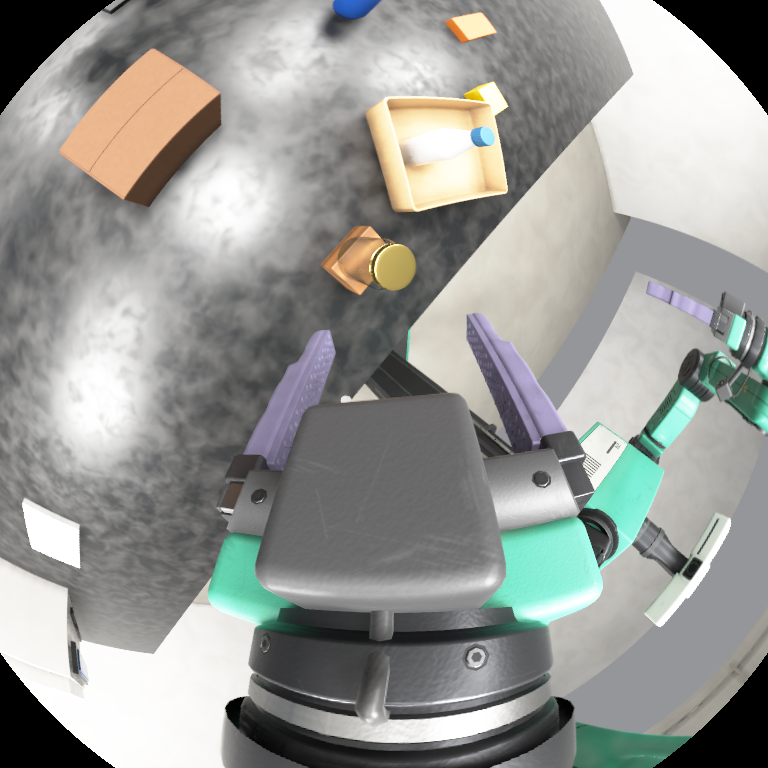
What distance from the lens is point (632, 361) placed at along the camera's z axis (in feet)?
10.033

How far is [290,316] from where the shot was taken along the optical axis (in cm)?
39.5

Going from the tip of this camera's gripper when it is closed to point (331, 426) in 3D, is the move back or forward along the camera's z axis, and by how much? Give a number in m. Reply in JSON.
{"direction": "back", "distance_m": 0.118}

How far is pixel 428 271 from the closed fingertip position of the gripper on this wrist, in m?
0.360

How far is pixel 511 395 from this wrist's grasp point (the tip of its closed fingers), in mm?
87

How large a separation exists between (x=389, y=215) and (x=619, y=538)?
62.5cm

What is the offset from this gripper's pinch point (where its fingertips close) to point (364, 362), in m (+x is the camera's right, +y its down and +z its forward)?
(-0.044, -0.008, 0.338)

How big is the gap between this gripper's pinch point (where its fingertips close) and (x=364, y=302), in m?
0.301

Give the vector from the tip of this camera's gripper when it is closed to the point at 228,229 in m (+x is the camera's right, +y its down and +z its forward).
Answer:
(-0.210, -0.170, 0.124)

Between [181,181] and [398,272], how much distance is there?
30.6cm

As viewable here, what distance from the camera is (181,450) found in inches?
15.48

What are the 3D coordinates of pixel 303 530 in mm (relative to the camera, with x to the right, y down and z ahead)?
(-10, 19, 32)

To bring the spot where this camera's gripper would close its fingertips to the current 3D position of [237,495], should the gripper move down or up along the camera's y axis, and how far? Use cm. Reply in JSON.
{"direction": "down", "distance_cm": 6.3}

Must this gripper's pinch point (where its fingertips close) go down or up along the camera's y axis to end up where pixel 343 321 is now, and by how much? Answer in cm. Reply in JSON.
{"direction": "up", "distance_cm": 7.0}

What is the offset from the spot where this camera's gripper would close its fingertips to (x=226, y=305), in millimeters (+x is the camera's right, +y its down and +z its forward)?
(-226, -78, 172)

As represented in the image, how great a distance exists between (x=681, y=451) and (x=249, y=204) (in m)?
4.585

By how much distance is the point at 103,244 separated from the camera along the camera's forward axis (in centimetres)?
20.0

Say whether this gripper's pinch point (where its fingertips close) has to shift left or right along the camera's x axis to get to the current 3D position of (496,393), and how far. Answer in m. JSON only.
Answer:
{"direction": "right", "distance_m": 0.038}

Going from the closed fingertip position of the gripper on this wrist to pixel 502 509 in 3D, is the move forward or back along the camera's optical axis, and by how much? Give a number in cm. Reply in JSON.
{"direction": "back", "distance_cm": 11.5}

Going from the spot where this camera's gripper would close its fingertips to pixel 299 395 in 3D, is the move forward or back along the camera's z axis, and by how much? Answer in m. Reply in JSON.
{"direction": "back", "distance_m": 0.052}
